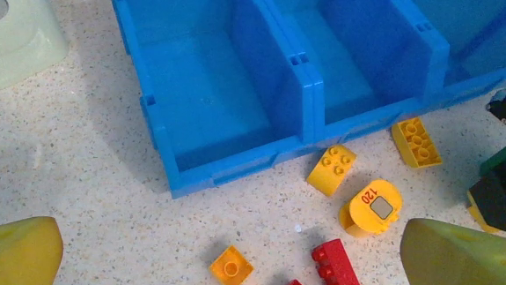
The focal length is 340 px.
For the longest reach from an image edge to the beige bottle at pixel (2, 33), should the arm enter from the left or right edge?
right

A point further along the ray from the yellow brick at pixel (334, 164) past the beige bottle at pixel (2, 33) lies on which side of the beige bottle at pixel (2, 33), right or left?
left

With a dark bar growing down from the image's top, would the beige bottle at pixel (2, 33) stay uncovered longer than the yellow brick at pixel (334, 164)?
no

